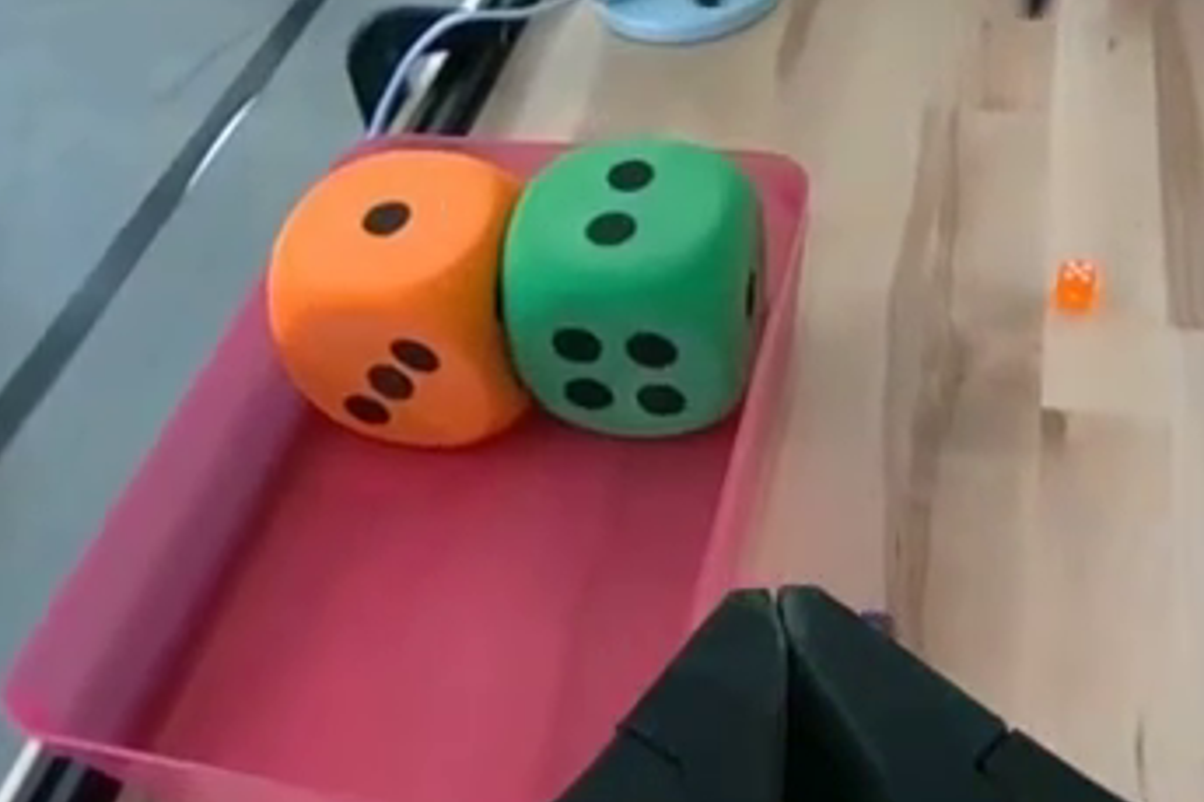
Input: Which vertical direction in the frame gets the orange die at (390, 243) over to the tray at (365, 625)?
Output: down
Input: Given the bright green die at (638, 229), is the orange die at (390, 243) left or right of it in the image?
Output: left
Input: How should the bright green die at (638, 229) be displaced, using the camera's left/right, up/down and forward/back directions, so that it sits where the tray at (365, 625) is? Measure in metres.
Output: left: 0.092 metres, then down: 0.130 metres, then forward: 0.014 metres
